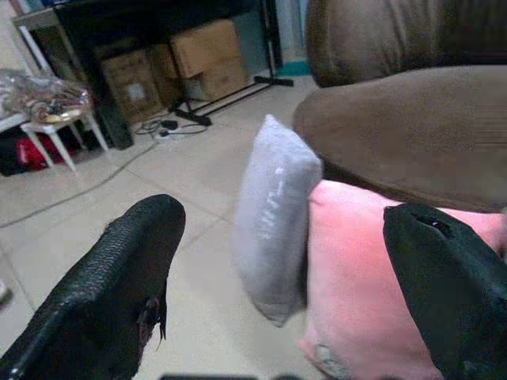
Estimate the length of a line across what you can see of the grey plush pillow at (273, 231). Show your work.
True size ≈ 42.0 cm
Edge pixels: (261, 311), (289, 129)
Size in the image = √((289 - 261)² + (311 - 129)²) = 184 px
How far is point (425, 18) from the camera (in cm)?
77.6
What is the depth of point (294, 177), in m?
0.575
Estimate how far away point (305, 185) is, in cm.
57.3
